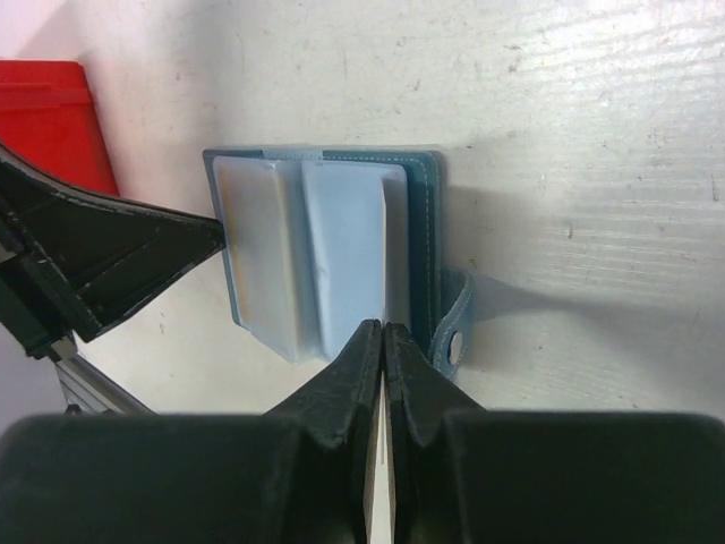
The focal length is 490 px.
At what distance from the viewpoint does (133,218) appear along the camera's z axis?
0.793 feet

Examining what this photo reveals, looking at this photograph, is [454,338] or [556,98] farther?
[454,338]

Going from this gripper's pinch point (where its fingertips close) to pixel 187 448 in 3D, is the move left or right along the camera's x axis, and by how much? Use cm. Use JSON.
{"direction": "left", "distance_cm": 1.7}

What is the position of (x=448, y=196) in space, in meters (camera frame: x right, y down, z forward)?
(0.030, -0.027, 0.172)

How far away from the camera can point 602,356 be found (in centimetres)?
14.8

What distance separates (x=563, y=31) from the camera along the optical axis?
13.0 cm

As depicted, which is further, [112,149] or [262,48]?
[112,149]

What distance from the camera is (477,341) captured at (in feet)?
0.596

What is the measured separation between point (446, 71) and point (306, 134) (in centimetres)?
7.7

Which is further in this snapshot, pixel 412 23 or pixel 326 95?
pixel 326 95

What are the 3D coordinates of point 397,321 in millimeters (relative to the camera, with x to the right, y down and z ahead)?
(14, 19, 191)

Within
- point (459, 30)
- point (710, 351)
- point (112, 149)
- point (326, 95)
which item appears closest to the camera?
point (710, 351)

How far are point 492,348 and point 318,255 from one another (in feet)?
0.289

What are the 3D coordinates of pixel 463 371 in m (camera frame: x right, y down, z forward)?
(0.040, 0.039, 0.191)

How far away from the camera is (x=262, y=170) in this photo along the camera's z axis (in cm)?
23.1

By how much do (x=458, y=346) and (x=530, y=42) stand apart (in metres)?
0.104

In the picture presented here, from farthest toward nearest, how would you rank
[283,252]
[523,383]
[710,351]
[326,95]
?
[283,252]
[326,95]
[523,383]
[710,351]

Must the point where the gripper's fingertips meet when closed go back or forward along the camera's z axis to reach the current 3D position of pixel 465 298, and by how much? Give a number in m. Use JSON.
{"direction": "forward", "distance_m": 0.024}

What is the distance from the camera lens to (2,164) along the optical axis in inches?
7.98

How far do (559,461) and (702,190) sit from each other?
0.384ft

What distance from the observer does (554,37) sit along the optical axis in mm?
132

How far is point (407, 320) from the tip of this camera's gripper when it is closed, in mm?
45

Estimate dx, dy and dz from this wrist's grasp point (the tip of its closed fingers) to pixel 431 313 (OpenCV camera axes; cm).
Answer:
(2.0, -0.2, 3.6)

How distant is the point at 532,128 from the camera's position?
0.143m

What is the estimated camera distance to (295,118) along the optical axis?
218mm

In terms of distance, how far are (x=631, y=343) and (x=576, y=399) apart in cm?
2.9

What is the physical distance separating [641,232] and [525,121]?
1.83 inches
